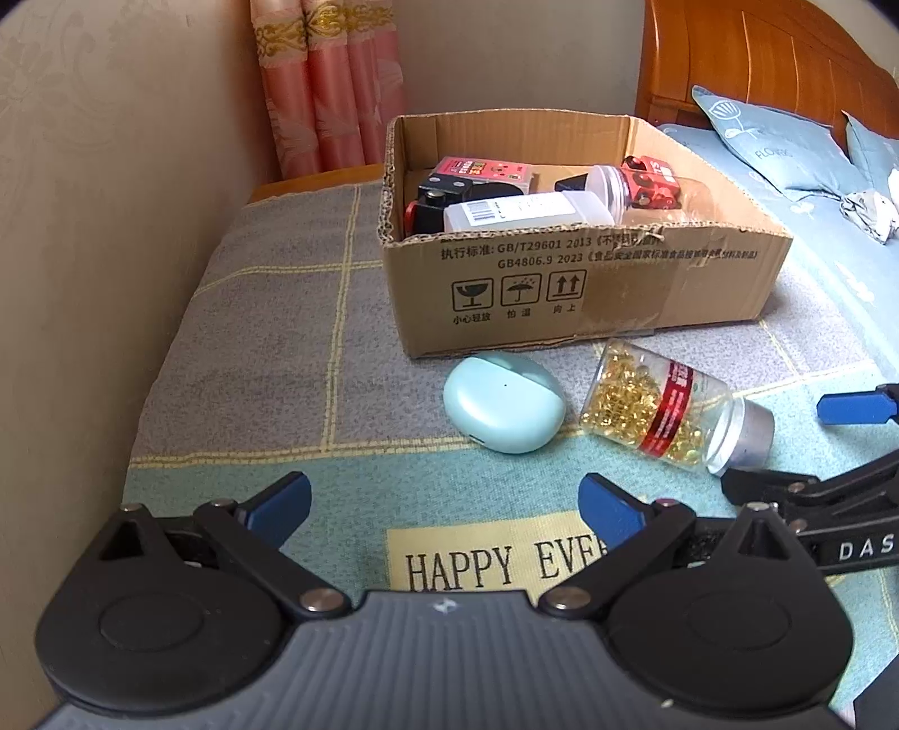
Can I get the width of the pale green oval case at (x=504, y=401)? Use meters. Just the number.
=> 0.059
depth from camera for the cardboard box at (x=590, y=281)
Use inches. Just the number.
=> 7.9
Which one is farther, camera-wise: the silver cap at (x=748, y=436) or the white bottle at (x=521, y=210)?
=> white bottle
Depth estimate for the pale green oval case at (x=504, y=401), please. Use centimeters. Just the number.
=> 18.8
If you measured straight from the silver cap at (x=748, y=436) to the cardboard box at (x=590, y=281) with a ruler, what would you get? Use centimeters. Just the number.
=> 10.9
